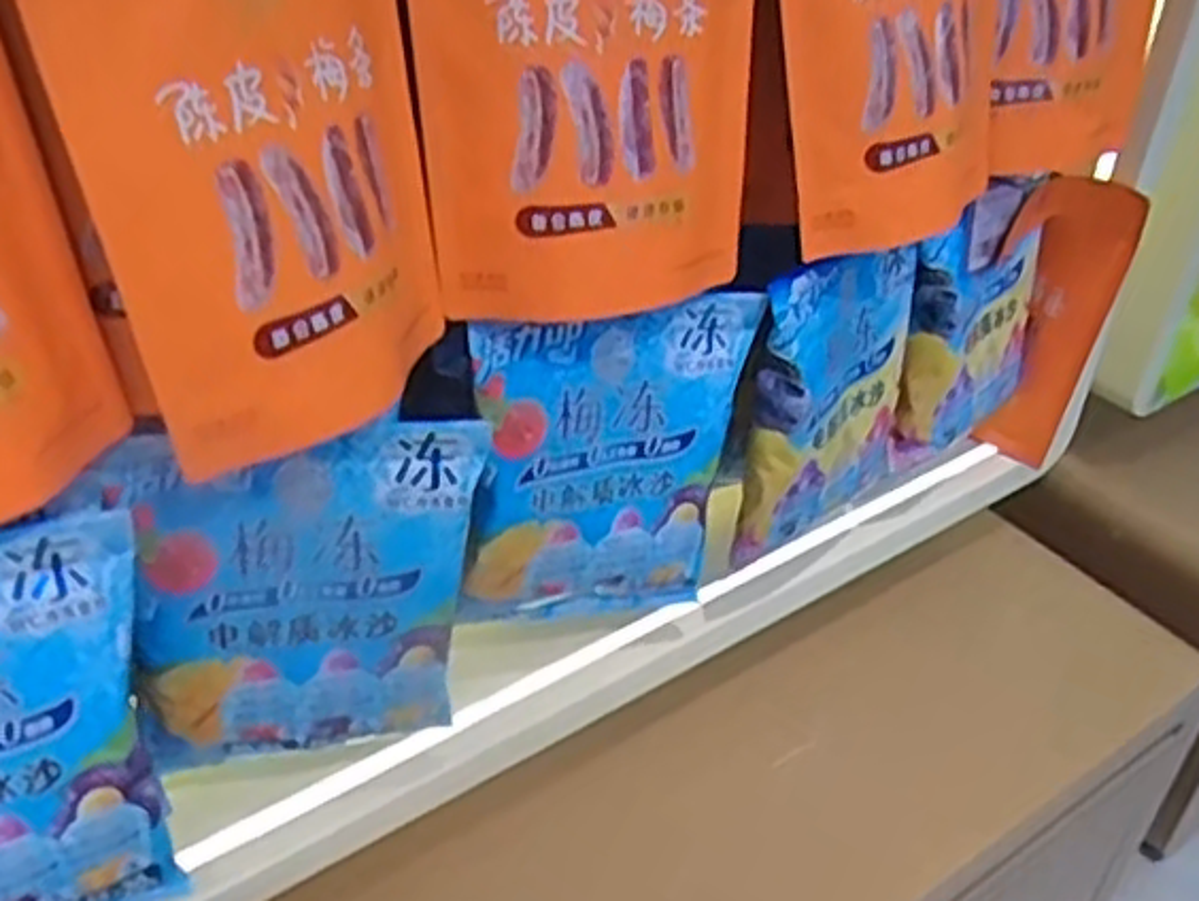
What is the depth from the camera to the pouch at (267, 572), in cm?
59.4
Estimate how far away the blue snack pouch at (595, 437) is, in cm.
69.5
